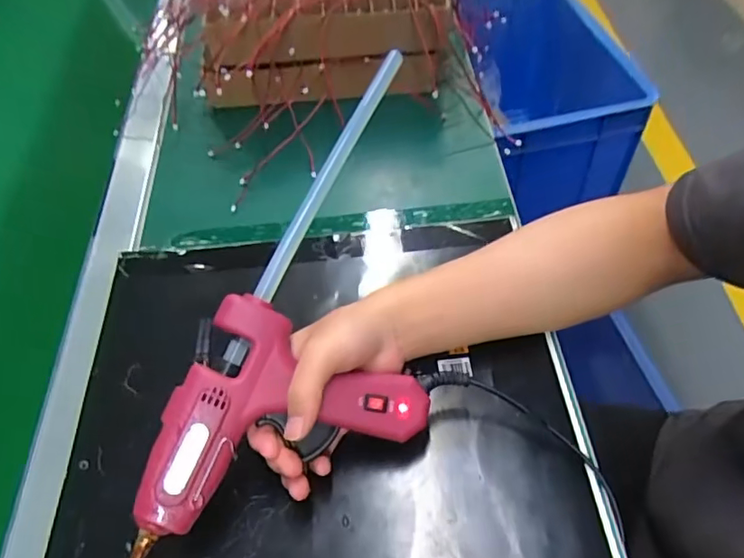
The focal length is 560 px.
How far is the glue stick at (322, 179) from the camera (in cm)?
38.8
